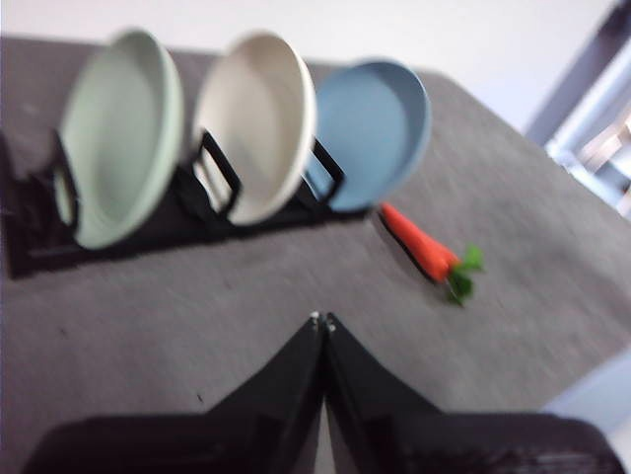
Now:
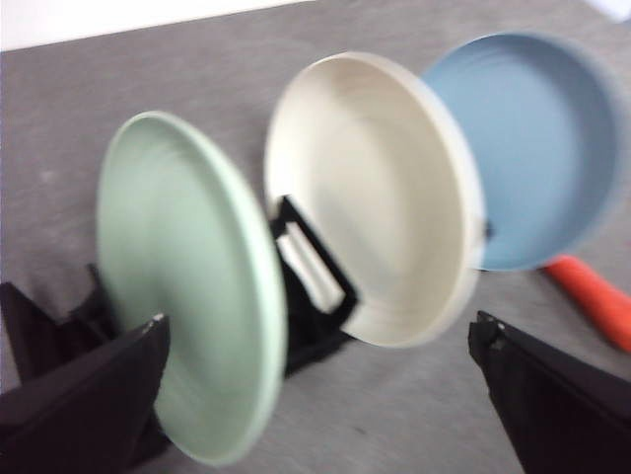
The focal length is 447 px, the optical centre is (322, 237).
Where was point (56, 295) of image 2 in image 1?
[17, 171]
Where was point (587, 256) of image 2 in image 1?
[426, 232]
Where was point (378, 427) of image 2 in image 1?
[241, 286]
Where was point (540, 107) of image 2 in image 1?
[381, 104]
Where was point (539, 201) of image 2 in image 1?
[377, 163]
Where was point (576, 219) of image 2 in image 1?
[394, 168]
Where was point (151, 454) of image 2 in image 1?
[66, 266]
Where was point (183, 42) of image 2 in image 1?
hidden
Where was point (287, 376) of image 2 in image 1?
[180, 248]
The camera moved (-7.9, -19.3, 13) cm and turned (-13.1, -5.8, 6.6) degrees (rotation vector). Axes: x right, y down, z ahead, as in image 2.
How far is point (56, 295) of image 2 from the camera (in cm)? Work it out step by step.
In image 1: (17, 171)
Lens distortion: small
Without the rotation = (17, 171) rotated by (13.1, 5.8, -6.6) degrees = (55, 103)
Disparity in y = 103 - 295 = -192 px
Pixels from centre = 103 - 237 = -134 px
Depth = (focal length * move down - pixels from centre * move ahead) / disparity = (447 * (-19.3) - (-134) * 13) / (-192) = (-8627.1 - (-1742)) / (-192) = -6885.1 / (-192) = 35.9 cm
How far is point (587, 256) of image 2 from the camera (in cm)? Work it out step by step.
In image 1: (426, 232)
Lens distortion: small
Without the rotation = (426, 232) rotated by (13.1, 5.8, -6.6) degrees = (472, 110)
Disparity in y = 110 - 256 = -146 px
Pixels from centre = 110 - 237 = -127 px
Depth = (focal length * move down - pixels from centre * move ahead) / disparity = (447 * (-19.3) - (-127) * 13) / (-146) = (-8627.1 - (-1651)) / (-146) = -6976.1 / (-146) = 47.8 cm
